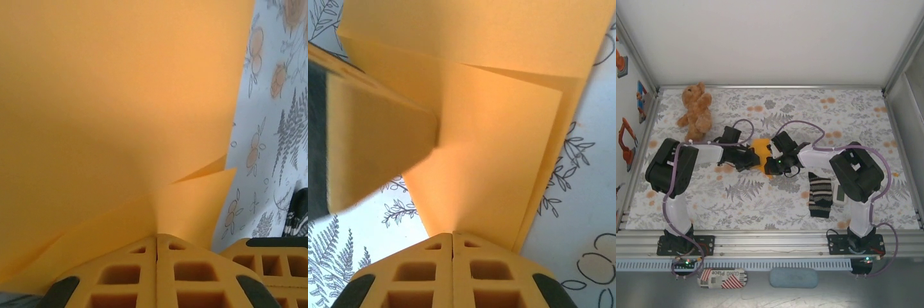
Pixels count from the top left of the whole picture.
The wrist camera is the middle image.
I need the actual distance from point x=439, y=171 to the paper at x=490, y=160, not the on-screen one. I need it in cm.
2.0 cm.
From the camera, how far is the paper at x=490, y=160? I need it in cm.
8.0 cm.
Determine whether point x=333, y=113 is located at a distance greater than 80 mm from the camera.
No.
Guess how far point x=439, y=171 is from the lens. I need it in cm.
9.1 cm.
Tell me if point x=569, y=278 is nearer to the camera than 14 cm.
Yes.
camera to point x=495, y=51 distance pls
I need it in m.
0.073 m.
